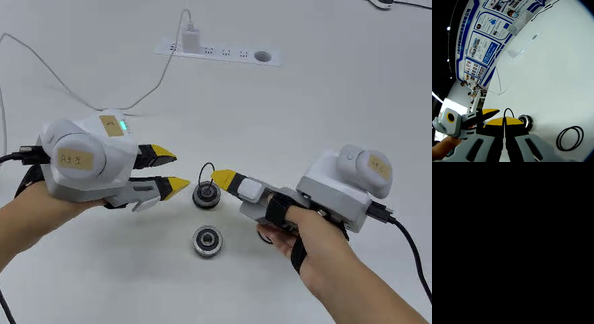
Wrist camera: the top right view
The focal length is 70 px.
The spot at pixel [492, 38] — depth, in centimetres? 186.4 centimetres
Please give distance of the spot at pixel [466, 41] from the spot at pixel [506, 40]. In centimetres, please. 143.7 centimetres
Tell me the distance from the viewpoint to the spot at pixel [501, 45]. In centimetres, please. 208.0 centimetres
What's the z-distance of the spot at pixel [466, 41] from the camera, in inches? 71.5 inches
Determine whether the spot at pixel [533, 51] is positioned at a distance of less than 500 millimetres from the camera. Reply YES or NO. YES
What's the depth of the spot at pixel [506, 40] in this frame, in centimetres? 193.6 centimetres
